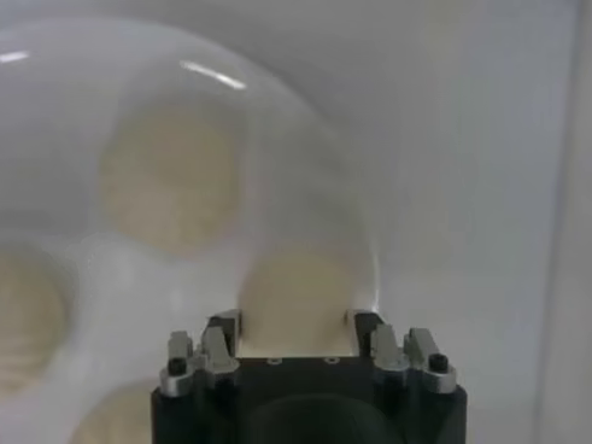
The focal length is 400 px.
nearer of the spot at pixel (x=30, y=33) and the spot at pixel (x=412, y=147): The spot at pixel (x=30, y=33).
the spot at pixel (x=375, y=296) depth: 29.0 centimeters.
the spot at pixel (x=151, y=380) camera distance: 25.9 centimeters.
measured depth of the spot at pixel (x=256, y=133): 25.0 centimeters.
the spot at pixel (x=3, y=325) observed depth: 21.0 centimeters.
est. distance the spot at pixel (x=151, y=380) to the spot at pixel (x=30, y=33): 21.5 centimeters.
viewer distance to the spot at pixel (x=105, y=245): 23.0 centimeters.
